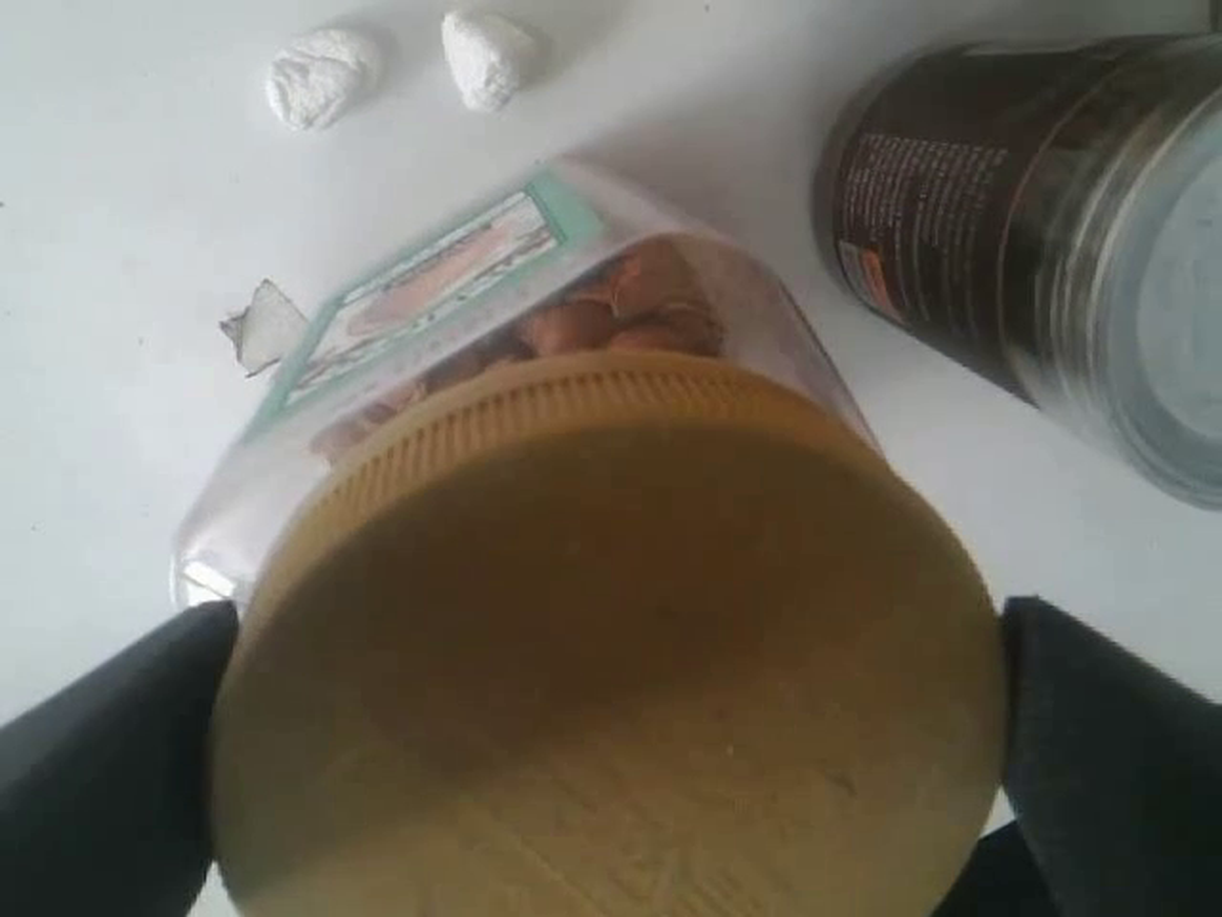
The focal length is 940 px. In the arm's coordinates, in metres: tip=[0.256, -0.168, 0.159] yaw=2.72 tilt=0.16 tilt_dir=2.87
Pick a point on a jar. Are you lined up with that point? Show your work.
Jar: pixel (594, 633)
Where the gripper would land: (621, 667)
Offset right in the image ≈ -0.007 m
Offset up in the image ≈ 0.021 m
Image right, in the arm's axes = (cos(yaw), sin(yaw)) = (cos(2.72), sin(2.72)) = (-0.912, 0.409)
Image up, in the arm's axes = (-sin(yaw), cos(yaw)) = (-0.409, -0.912)
Move = offset right * image right + offset up * image up = -0.007 * (-0.912, 0.409) + 0.021 * (-0.409, -0.912) = (-0.002, -0.022) m
Goal = tip + move = (0.256, -0.168) + (-0.002, -0.022) = (0.254, -0.190) m
Distance to move = sqrt((-0.002)^2 + (-0.022)^2) = 0.022 m
Lined up (within 0.02 m)? 0.022 >= 0.02, so no
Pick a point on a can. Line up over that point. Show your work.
Can: pixel (1032, 213)
Where the gripper would land: (621, 667)
Offset right in the image ≈ 0.076 m
Offset up in the image ≈ 0.050 m
Image right, in the arm's axes = (cos(yaw), sin(yaw)) = (cos(2.72), sin(2.72)) = (-0.912, 0.409)
Image up, in the arm's axes = (-sin(yaw), cos(yaw)) = (-0.409, -0.912)
Move = offset right * image right + offset up * image up = 0.076 * (-0.912, 0.409) + 0.050 * (-0.409, -0.912) = (-0.090, -0.015) m
Goal = tip + move = (0.256, -0.168) + (-0.090, -0.015) = (0.166, -0.183) m
Distance to move = sqrt((-0.090)^2 + (-0.015)^2) = 0.091 m
Lined up before moving (within 0.02 m)? 0.091 >= 0.02, so no
